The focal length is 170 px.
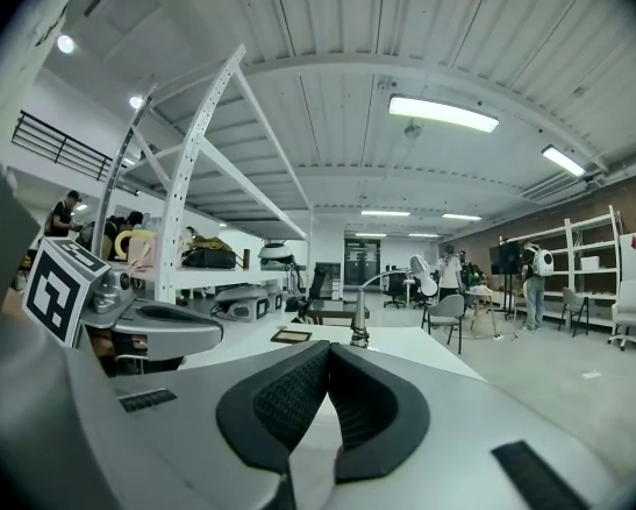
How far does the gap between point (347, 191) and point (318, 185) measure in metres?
0.699

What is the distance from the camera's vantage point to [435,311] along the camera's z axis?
1.755m

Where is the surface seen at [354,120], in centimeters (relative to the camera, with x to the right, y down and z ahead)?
(41.7, -164.6, 180.1)

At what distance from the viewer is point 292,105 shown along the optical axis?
1637 millimetres

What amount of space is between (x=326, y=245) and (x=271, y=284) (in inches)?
136.11

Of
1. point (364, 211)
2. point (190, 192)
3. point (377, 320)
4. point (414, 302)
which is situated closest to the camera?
point (190, 192)

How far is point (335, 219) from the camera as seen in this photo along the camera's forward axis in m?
4.983

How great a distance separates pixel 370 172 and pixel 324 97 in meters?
1.545

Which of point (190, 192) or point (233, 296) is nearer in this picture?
point (190, 192)

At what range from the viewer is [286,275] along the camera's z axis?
52.94 inches

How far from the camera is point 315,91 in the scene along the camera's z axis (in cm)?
143.5

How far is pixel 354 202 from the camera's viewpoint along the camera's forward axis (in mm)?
4438

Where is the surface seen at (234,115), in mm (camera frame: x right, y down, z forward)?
(-467, -746, 760)

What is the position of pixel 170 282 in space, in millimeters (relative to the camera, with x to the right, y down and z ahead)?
(-386, 72, 387)

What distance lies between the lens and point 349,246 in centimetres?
509.2

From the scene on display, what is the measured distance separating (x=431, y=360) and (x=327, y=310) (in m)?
1.252

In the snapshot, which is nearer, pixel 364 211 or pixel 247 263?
pixel 364 211

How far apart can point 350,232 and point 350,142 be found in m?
2.934

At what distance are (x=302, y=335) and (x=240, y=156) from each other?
1.255 meters

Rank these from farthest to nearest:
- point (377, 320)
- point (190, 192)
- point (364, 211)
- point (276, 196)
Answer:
point (364, 211) → point (377, 320) → point (276, 196) → point (190, 192)

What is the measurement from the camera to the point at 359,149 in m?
2.355

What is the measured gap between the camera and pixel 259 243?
5.373 meters

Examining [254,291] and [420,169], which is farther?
[420,169]
